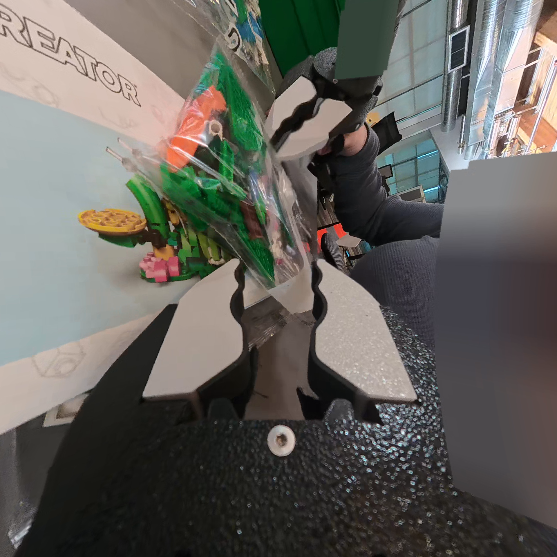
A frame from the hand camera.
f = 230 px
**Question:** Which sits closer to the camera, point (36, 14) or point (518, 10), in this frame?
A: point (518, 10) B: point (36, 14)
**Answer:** B

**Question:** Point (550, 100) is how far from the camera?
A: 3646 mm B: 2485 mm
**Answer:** A

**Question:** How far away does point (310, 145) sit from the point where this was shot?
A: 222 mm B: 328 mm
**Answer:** A

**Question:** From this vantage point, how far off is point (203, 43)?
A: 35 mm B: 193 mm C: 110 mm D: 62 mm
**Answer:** B

